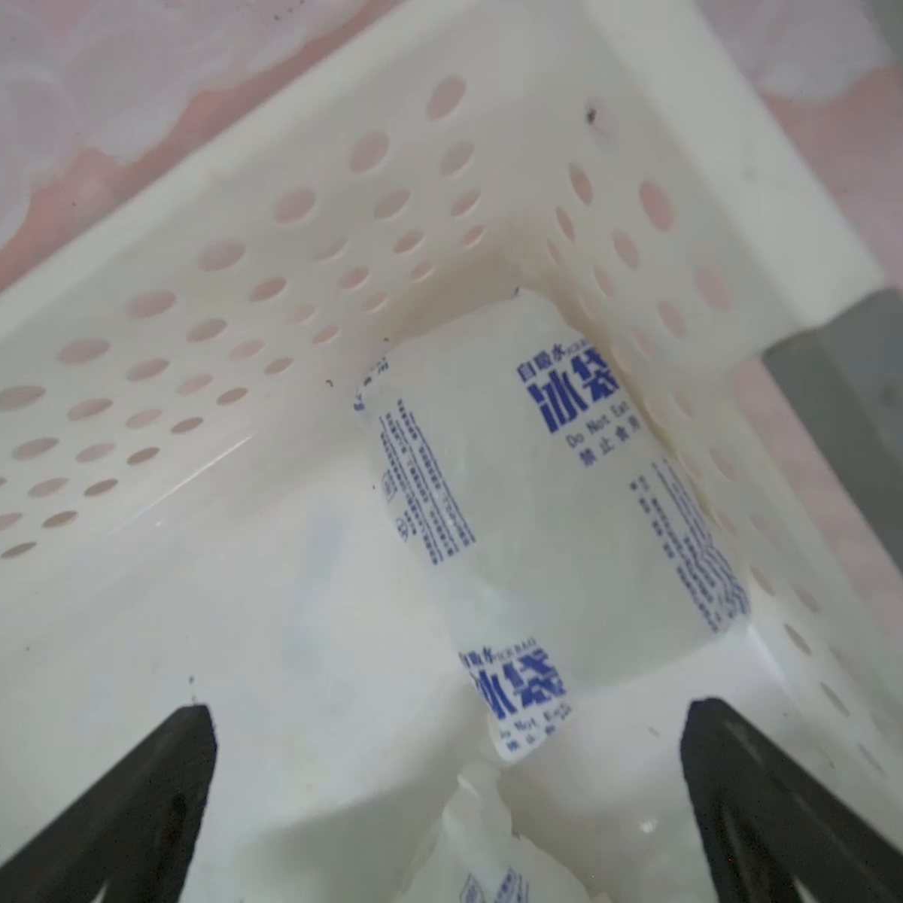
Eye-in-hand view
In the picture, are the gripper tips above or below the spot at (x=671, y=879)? Above
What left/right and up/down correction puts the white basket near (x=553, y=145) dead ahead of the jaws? Right: 2.0 cm; up: 9.2 cm
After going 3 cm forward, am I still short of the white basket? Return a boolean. True
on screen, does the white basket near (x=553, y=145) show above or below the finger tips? Above
